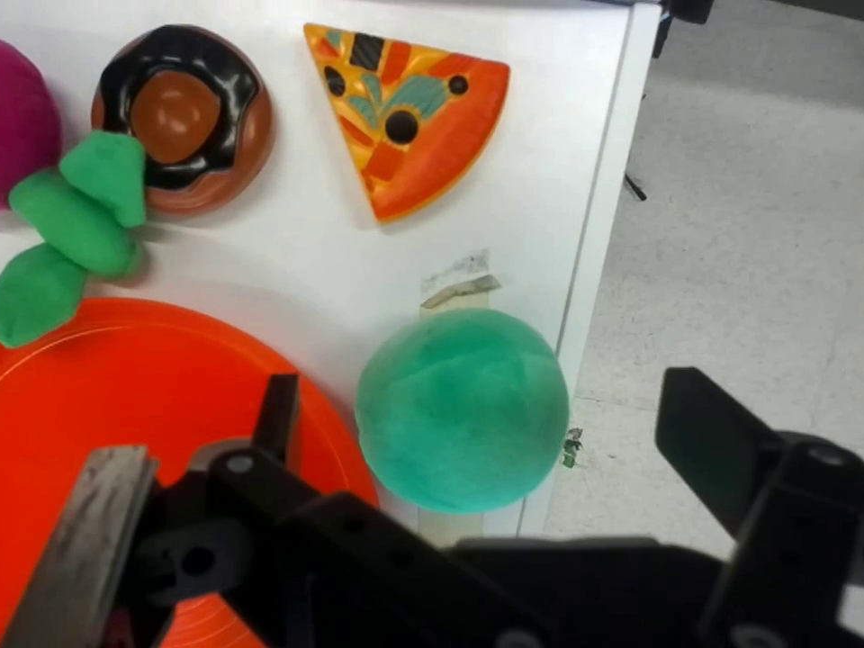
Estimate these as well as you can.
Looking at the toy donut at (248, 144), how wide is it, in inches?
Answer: 1.7 in.
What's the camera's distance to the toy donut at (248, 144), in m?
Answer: 0.215 m.
